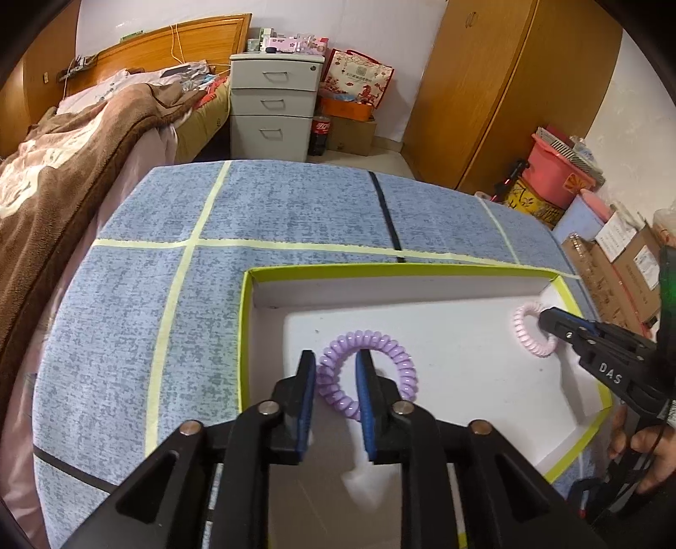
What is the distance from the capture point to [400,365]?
0.453 ft

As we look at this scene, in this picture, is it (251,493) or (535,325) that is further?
(535,325)

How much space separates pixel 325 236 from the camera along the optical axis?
0.19 m

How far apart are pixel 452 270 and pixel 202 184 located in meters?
0.22

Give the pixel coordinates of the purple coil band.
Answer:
(367, 338)

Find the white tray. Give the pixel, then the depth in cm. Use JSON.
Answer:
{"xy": [464, 270], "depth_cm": 16.0}

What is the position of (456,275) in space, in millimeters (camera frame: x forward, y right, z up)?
(160, 82, 11)

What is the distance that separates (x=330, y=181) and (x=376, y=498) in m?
0.25

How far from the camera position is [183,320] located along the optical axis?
13.2 centimetres

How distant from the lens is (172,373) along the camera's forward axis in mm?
113

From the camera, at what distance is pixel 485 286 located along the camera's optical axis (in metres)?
0.17

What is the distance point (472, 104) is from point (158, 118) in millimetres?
1094

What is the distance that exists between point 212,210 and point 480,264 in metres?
0.24

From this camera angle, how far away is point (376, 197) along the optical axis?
9.28 inches

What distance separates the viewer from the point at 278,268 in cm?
12.8

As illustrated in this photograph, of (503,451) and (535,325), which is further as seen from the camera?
(535,325)

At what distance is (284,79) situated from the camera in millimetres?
800

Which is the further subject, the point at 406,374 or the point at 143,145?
the point at 143,145

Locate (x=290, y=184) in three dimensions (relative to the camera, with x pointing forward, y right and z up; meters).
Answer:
(0.225, -0.040, 0.098)
